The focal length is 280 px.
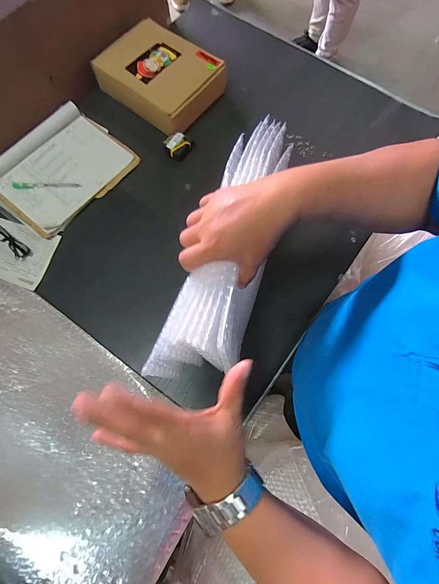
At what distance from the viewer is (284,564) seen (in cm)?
23.2

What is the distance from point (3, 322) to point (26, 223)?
0.774ft

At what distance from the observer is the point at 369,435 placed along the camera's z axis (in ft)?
0.73

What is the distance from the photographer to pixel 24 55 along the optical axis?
0.61 meters

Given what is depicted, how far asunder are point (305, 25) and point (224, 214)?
2.29 metres

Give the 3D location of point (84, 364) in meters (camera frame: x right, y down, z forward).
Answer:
(-0.268, 0.143, 0.554)

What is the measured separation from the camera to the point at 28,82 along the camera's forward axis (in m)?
0.66

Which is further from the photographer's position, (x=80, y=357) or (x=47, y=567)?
(x=80, y=357)

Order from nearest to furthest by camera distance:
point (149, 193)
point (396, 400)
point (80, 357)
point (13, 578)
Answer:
point (396, 400)
point (13, 578)
point (80, 357)
point (149, 193)

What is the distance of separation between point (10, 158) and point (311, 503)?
1107 mm

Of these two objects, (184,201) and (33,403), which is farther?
(184,201)

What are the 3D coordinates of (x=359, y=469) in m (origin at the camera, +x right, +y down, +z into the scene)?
(0.111, 0.141, 0.232)

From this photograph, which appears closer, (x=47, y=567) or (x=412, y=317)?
(x=412, y=317)

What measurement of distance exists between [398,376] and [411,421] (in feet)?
0.10

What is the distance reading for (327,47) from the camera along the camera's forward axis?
4.746 feet

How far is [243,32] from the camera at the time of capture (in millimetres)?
813

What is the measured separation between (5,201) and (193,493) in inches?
28.97

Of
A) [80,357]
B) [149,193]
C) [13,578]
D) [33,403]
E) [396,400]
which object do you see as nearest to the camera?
[396,400]

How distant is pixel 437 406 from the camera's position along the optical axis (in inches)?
6.95

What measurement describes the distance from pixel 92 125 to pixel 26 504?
798mm

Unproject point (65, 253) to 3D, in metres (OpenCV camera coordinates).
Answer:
(-0.358, -0.091, 0.646)

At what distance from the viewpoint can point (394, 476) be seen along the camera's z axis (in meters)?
0.19

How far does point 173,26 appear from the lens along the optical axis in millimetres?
819
